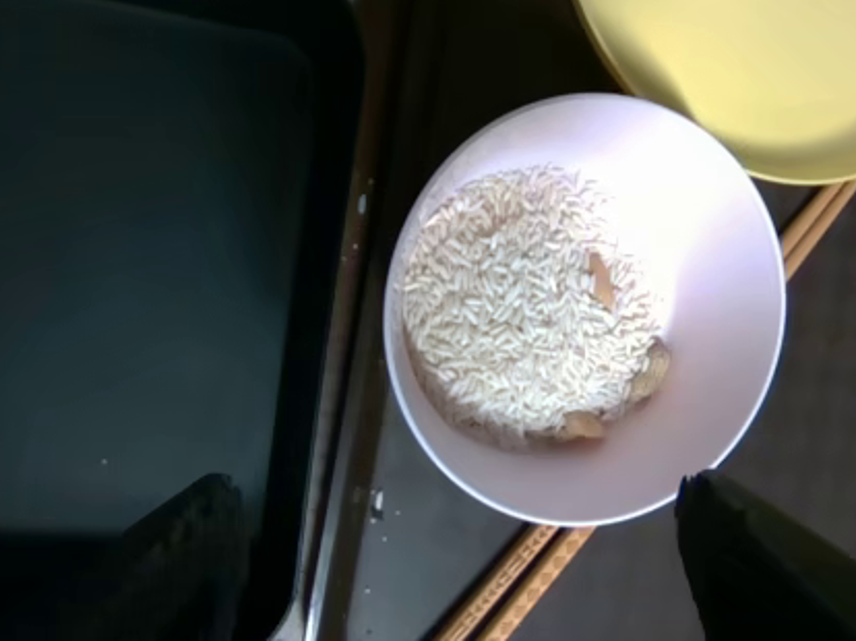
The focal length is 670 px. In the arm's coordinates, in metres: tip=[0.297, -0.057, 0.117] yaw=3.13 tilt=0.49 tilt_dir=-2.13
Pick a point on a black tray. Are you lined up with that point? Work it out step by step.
Black tray: pixel (77, 73)
Going straight down, the gripper lands at: (350, 358)
Gap right in the image ~ -0.079 m
Gap up in the image ~ 0.084 m
Image right, in the arm's axes = (cos(yaw), sin(yaw)) = (cos(3.13), sin(3.13)) = (-1.000, 0.012)
Image up, in the arm's axes = (-sin(yaw), cos(yaw)) = (-0.012, -1.000)
Move = gap right * image right + gap up * image up = -0.079 * (-1.000, 0.012) + 0.084 * (-0.012, -1.000) = (0.078, -0.085) m
Goal = tip + move = (0.297, -0.057) + (0.078, -0.085) = (0.375, -0.142) m
Length of the move = sqrt(0.078**2 + (-0.085)**2) = 0.115 m
Lined up (within 0.02 m)? 0.115 >= 0.02, so no
